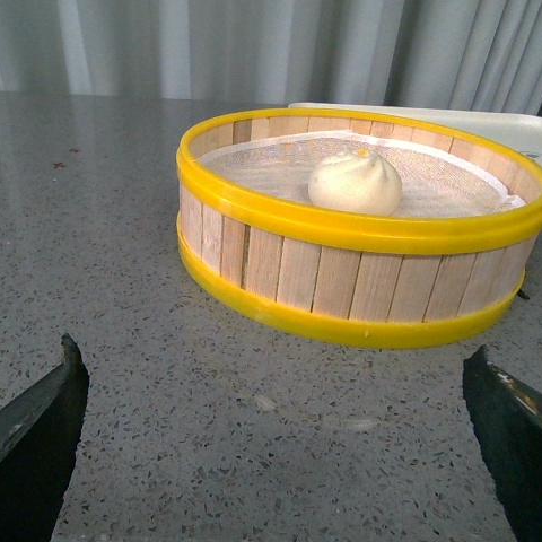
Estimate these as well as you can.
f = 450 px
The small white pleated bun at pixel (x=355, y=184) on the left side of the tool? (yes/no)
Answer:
No
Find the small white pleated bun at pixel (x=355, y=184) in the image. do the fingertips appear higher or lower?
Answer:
Lower
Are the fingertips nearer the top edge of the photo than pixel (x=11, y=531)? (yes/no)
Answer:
Yes
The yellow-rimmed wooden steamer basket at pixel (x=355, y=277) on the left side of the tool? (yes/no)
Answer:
No
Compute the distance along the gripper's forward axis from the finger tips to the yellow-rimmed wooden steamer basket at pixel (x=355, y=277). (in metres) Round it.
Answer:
0.09 metres
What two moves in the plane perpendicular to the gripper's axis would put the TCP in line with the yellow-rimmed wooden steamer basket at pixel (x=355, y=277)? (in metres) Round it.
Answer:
Right: 0.05 metres, down: 0.03 metres
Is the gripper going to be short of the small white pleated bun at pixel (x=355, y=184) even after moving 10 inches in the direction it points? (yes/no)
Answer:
No
